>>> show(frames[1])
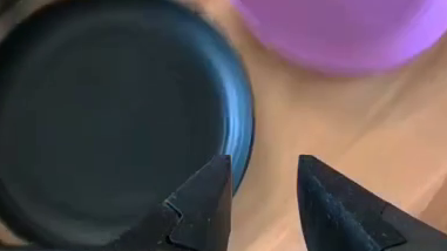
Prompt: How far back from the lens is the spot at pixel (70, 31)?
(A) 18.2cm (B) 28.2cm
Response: B

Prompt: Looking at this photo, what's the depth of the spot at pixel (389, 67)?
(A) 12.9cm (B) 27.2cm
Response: B

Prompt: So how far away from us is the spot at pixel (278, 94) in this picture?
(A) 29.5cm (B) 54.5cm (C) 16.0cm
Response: A

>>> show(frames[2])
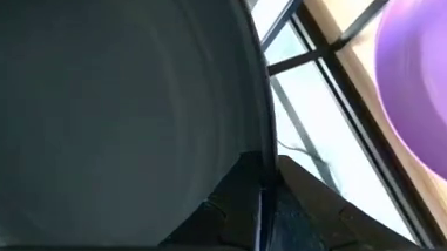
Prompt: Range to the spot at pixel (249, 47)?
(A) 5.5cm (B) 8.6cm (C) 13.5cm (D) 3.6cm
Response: B

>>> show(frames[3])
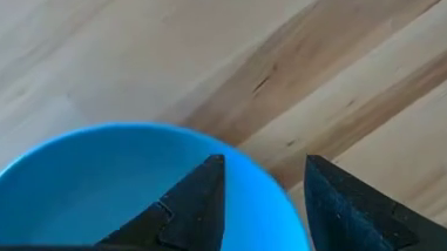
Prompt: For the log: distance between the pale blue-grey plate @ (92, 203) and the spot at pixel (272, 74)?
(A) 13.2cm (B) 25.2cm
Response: A

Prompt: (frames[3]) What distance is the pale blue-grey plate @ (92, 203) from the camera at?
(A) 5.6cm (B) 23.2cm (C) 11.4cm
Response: B

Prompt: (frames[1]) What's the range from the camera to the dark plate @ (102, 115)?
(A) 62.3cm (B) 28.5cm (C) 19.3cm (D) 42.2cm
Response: B

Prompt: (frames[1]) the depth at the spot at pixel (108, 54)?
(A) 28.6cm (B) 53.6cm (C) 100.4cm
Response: A

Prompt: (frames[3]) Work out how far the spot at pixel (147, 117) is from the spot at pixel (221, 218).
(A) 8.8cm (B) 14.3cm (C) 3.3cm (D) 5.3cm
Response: B

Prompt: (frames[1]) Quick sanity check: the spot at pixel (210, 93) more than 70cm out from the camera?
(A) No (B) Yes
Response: A

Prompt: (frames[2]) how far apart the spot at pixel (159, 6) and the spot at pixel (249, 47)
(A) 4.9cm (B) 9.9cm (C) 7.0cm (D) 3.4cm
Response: A

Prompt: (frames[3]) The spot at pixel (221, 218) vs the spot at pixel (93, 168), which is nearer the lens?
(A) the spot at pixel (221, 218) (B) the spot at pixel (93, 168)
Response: A

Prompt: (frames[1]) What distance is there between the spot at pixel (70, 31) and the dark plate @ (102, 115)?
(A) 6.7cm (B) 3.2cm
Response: A

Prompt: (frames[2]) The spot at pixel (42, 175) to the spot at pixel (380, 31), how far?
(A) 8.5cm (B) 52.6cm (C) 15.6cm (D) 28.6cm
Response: D

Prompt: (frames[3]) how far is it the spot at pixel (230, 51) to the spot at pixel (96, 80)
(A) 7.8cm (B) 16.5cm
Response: A

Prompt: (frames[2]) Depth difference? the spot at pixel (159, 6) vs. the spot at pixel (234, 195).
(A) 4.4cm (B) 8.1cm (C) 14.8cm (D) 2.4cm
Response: A

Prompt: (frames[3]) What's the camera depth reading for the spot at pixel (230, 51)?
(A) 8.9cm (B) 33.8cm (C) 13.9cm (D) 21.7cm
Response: D

